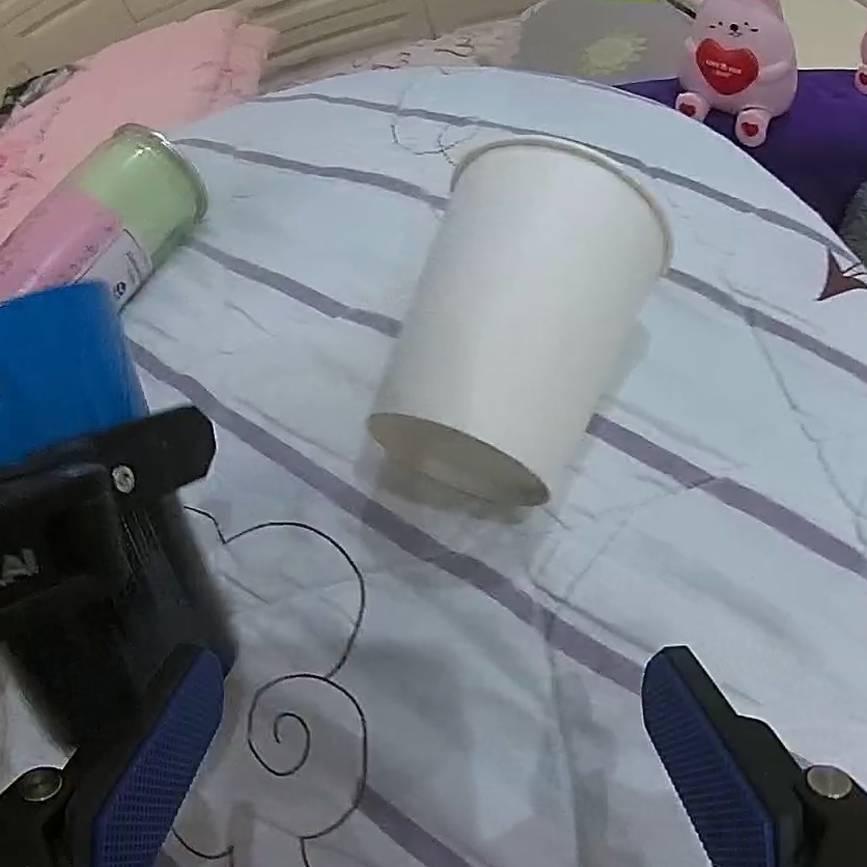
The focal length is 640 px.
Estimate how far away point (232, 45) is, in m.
1.024
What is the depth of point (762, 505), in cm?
16.6
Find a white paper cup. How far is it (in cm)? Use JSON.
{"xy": [547, 256], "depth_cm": 15.0}
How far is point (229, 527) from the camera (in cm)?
20.4
